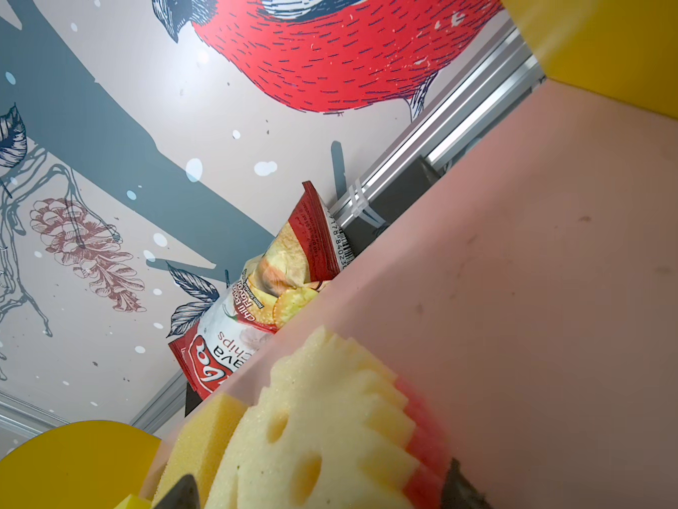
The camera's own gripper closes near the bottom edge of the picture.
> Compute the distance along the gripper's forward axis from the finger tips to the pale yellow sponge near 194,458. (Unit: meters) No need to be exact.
The pale yellow sponge near 194,458 is 0.09 m ahead.
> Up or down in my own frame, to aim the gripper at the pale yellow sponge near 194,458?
Move the gripper down.
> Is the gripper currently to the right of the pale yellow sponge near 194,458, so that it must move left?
Yep.
